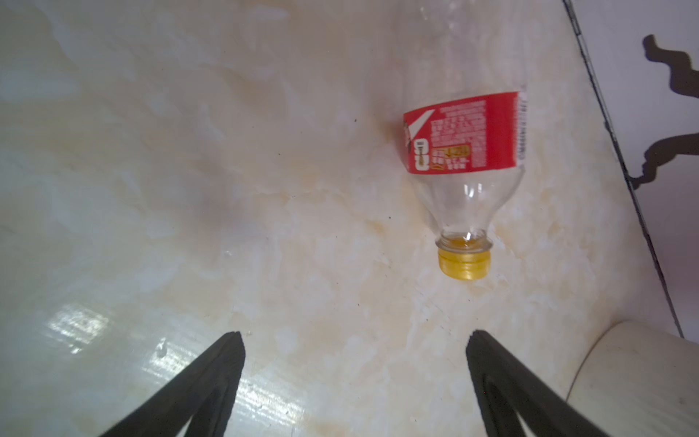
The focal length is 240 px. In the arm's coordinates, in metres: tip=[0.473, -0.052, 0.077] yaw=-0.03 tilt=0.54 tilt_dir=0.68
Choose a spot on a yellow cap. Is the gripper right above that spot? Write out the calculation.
Yellow cap: pixel (462, 266)
Going straight down, the gripper lands at: (312, 285)
Offset right in the picture ≈ 0.079 m
Offset up in the picture ≈ 0.012 m
Picture right, in the arm's axes = (cos(yaw), sin(yaw)) = (cos(-0.03), sin(-0.03)) = (1.000, -0.030)
Picture up, in the arm's axes = (-sin(yaw), cos(yaw)) = (0.030, 1.000)
Move = offset right × picture right + offset up × picture up = 0.079 × (1.000, -0.030) + 0.012 × (0.030, 1.000) = (0.079, 0.010) m
Target = tip + move = (0.473, -0.052) + (0.079, 0.010) = (0.552, -0.042) m
Length of the move = √(0.079² + 0.010²) = 0.080 m
Lined up (within 0.02 m)? 0.080 ≥ 0.02, so no
